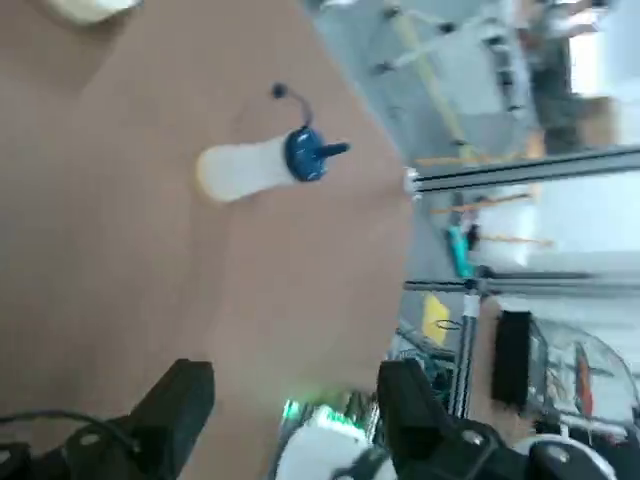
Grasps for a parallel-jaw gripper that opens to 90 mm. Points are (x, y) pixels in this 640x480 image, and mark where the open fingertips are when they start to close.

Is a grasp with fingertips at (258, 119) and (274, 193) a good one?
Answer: No

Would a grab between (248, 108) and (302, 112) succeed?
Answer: No

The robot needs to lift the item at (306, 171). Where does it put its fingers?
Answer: [[318, 127], [321, 183]]

